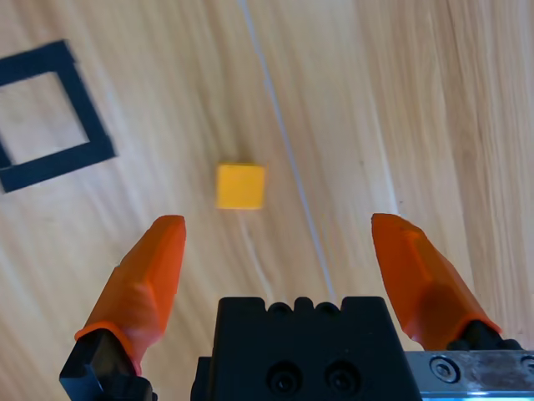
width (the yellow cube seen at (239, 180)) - 0.040 meters.
